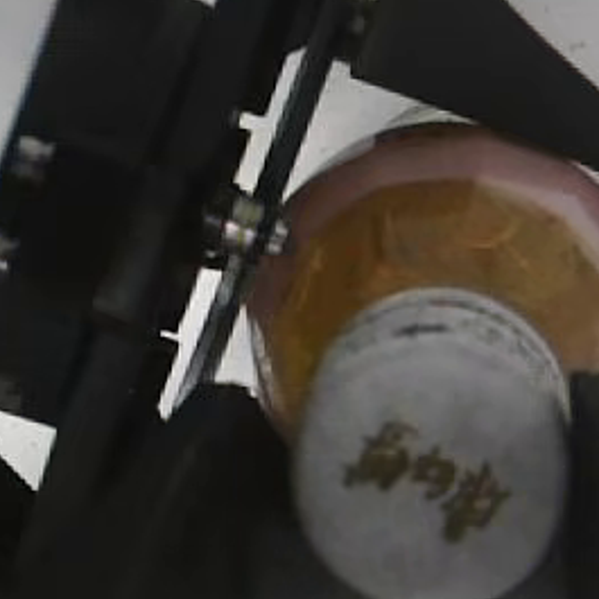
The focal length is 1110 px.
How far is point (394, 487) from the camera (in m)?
0.109
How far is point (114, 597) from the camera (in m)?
0.078
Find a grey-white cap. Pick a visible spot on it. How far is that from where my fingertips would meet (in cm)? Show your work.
Where the fingertips would meet: pixel (413, 464), depth ≈ 12.1 cm
Grey-white cap: pixel (430, 455), depth ≈ 10.8 cm
Ahead = object depth − fingertip depth = 10.8 − 12.1 = -1.3 cm
Right of the fingertips ≈ 0.2 cm
Down from the fingertips ≈ -0.4 cm
Total distance = √(ahead² + right² + down²) = √((-1.3)² + 0.2² + (-0.4)²) = 1.4 cm
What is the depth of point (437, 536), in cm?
10.9
